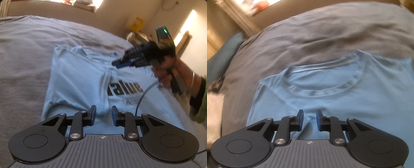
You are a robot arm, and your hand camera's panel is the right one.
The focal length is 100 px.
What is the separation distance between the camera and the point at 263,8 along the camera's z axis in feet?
3.453

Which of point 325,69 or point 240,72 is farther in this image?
point 240,72

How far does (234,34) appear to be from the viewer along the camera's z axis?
1047mm

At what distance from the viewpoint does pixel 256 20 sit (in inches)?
46.74

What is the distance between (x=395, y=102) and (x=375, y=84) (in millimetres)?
57

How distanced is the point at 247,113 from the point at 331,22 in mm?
461

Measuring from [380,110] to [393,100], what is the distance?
3.6cm

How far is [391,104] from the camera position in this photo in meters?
0.142

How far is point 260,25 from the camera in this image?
49.21 inches

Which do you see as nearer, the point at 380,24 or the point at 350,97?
the point at 350,97

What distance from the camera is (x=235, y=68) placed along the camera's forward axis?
50.1 cm

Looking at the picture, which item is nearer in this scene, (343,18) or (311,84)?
(311,84)

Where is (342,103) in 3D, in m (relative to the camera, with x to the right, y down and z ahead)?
(0.060, 0.037, 0.181)

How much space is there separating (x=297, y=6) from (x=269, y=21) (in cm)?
48.1

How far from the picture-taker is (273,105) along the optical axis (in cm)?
23.5

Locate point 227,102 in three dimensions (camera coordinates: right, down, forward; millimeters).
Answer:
(-389, 80, 353)

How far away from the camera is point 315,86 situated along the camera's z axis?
22.5 centimetres

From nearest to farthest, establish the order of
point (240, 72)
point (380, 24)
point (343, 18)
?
point (380, 24)
point (343, 18)
point (240, 72)

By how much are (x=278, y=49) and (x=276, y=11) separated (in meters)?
1.175

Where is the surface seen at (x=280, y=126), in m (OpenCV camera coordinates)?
(-0.024, 0.034, 0.075)

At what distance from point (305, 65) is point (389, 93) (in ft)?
0.709

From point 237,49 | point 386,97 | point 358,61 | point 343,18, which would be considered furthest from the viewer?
point 237,49

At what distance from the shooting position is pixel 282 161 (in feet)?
0.124
